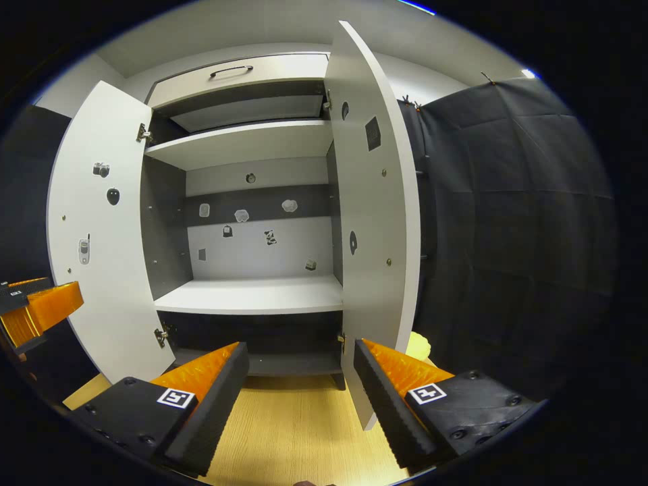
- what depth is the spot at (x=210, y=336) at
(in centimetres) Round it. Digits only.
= 59
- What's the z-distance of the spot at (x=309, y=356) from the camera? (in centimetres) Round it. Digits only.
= 53
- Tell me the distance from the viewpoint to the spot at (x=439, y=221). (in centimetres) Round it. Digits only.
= 91
